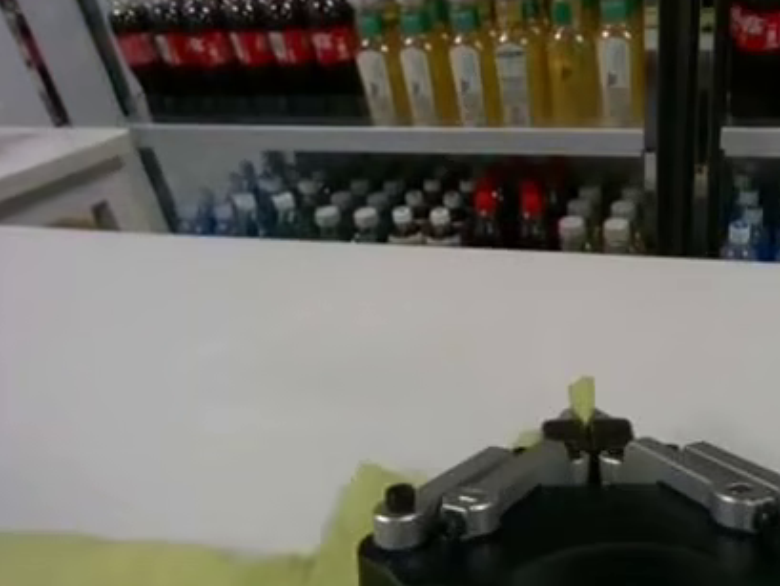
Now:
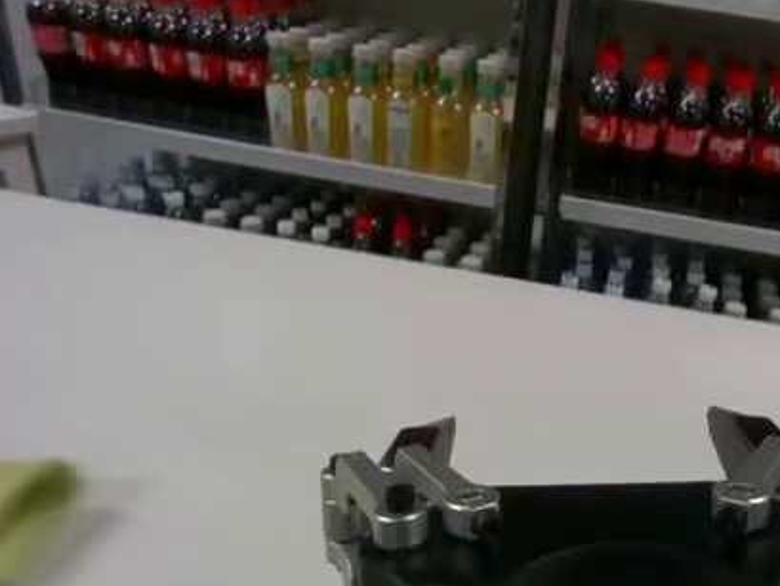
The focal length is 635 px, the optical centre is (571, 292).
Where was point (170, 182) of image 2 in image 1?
[279, 183]
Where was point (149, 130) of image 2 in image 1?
[247, 130]
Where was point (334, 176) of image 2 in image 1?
[446, 148]
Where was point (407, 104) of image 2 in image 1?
[518, 45]
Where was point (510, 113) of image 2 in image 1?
[653, 36]
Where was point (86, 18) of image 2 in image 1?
[165, 17]
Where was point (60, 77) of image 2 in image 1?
[154, 89]
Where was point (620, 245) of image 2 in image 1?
out of view
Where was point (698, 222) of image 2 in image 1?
out of view
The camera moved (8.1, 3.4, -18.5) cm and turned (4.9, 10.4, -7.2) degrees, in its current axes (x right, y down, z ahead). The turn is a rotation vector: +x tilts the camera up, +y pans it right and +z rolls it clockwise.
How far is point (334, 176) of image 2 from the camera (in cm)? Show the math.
Same point in image 1: (446, 148)
Lens distortion: small
Without the rotation = (446, 148) rotated by (-4.9, -10.4, 7.2) degrees = (341, 176)
Disparity in x = 341 − 334 = 7 px, too small to triangulate
Depth ≈ 108.0 cm
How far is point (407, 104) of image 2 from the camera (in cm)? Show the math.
Same point in image 1: (518, 45)
Lens distortion: small
Without the rotation = (518, 45) rotated by (-4.9, -10.4, 7.2) degrees = (431, 88)
Disparity in x = 431 − 407 = 24 px
Pixels from centre = 431 − 571 = -140 px
Depth = (focal length × move right − pixels from centre × move ahead) / disparity = (635 × 8.1 − (-140) × (-18.5)) / 24 = (5143.5 − 2590) / 24 = 2553.5 / 24 = 106.4 cm
